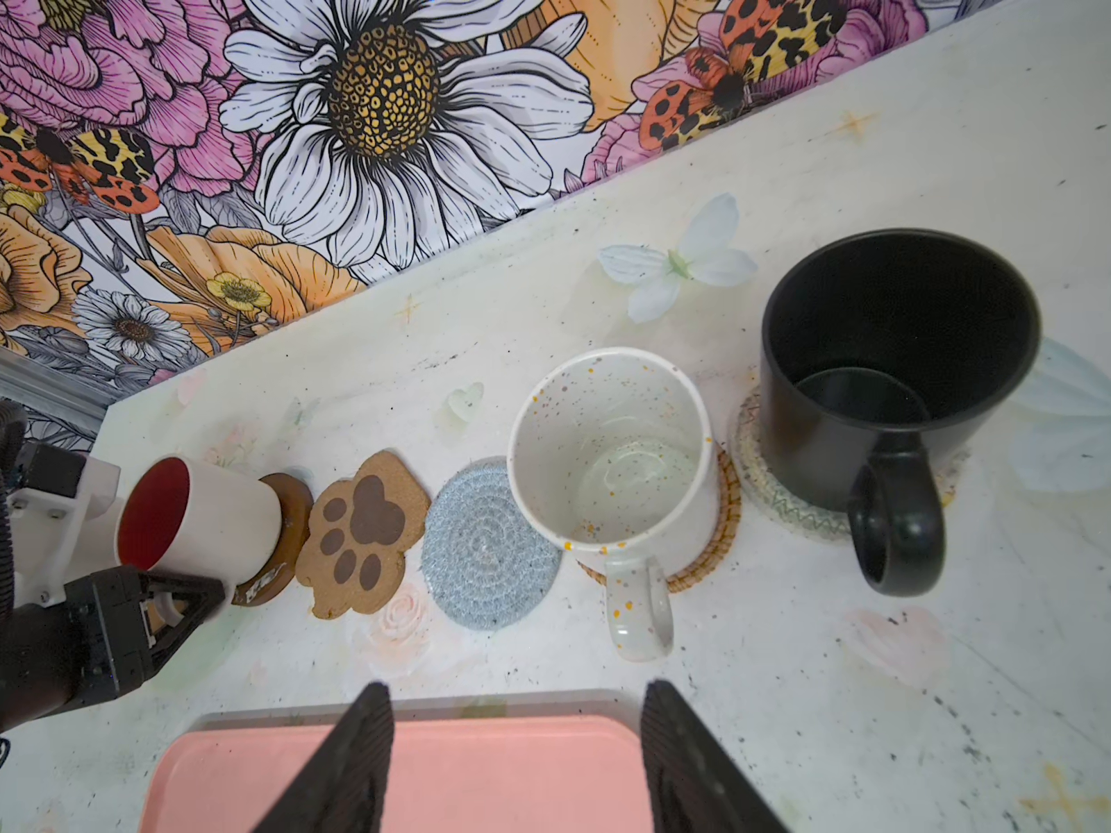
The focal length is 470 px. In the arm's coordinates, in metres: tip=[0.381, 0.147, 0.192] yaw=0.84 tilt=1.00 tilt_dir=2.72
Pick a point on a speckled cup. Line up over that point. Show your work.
Speckled cup: pixel (613, 462)
Going straight down, the gripper lands at: (664, 697)
Gap right in the image ≈ -0.011 m
Gap up in the image ≈ 0.120 m
Image right, in the arm's axes = (cos(yaw), sin(yaw)) = (cos(0.84), sin(0.84)) = (0.667, 0.745)
Image up, in the arm's axes = (-sin(yaw), cos(yaw)) = (-0.745, 0.667)
Move = gap right * image right + gap up * image up = -0.011 * (0.667, 0.745) + 0.120 * (-0.745, 0.667) = (-0.097, 0.072) m
Goal = tip + move = (0.381, 0.147) + (-0.097, 0.072) = (0.284, 0.219) m
Length of the move = sqrt((-0.097)^2 + 0.072^2) = 0.121 m
Lined up already (within 0.02 m)? 0.121 >= 0.02, so no
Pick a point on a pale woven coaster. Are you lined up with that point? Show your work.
Pale woven coaster: pixel (794, 505)
Going straight down, the gripper lands at: (664, 697)
Gap right in the image ≈ 0.080 m
Gap up in the image ≈ 0.085 m
Image right, in the arm's axes = (cos(yaw), sin(yaw)) = (cos(0.84), sin(0.84)) = (0.667, 0.745)
Image up, in the arm's axes = (-sin(yaw), cos(yaw)) = (-0.745, 0.667)
Move = gap right * image right + gap up * image up = 0.080 * (0.667, 0.745) + 0.085 * (-0.745, 0.667) = (-0.010, 0.116) m
Goal = tip + move = (0.381, 0.147) + (-0.010, 0.116) = (0.371, 0.263) m
Length of the move = sqrt((-0.010)^2 + 0.116^2) = 0.116 m
Lined up (within 0.02 m)? 0.116 >= 0.02, so no
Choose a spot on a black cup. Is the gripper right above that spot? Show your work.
Black cup: pixel (894, 362)
Going straight down, the gripper lands at: (664, 697)
Gap right in the image ≈ 0.135 m
Gap up in the image ≈ 0.137 m
Image right, in the arm's axes = (cos(yaw), sin(yaw)) = (cos(0.84), sin(0.84)) = (0.667, 0.745)
Image up, in the arm's axes = (-sin(yaw), cos(yaw)) = (-0.745, 0.667)
Move = gap right * image right + gap up * image up = 0.135 * (0.667, 0.745) + 0.137 * (-0.745, 0.667) = (-0.012, 0.192) m
Goal = tip + move = (0.381, 0.147) + (-0.012, 0.192) = (0.369, 0.339) m
Length of the move = sqrt((-0.012)^2 + 0.192^2) = 0.192 m
Lined up (within 0.02 m)? 0.192 >= 0.02, so no
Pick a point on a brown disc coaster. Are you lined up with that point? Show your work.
Brown disc coaster: pixel (288, 526)
Going straight down, the gripper lands at: (664, 697)
Gap right in the image ≈ -0.289 m
Gap up in the image ≈ 0.121 m
Image right, in the arm's axes = (cos(yaw), sin(yaw)) = (cos(0.84), sin(0.84)) = (0.667, 0.745)
Image up, in the arm's axes = (-sin(yaw), cos(yaw)) = (-0.745, 0.667)
Move = gap right * image right + gap up * image up = -0.289 * (0.667, 0.745) + 0.121 * (-0.745, 0.667) = (-0.283, -0.135) m
Goal = tip + move = (0.381, 0.147) + (-0.283, -0.135) = (0.098, 0.012) m
Length of the move = sqrt((-0.283)^2 + (-0.135)^2) = 0.314 m
Lined up (within 0.02 m)? 0.314 >= 0.02, so no
